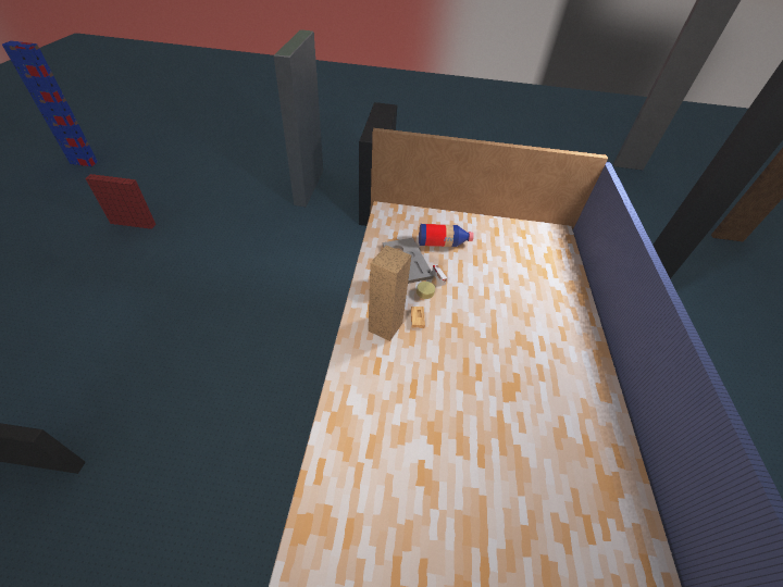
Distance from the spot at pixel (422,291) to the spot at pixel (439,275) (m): 0.081 meters
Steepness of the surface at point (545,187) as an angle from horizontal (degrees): 90 deg
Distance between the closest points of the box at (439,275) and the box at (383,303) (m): 0.182 meters
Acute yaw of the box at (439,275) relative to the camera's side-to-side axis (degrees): 67 deg
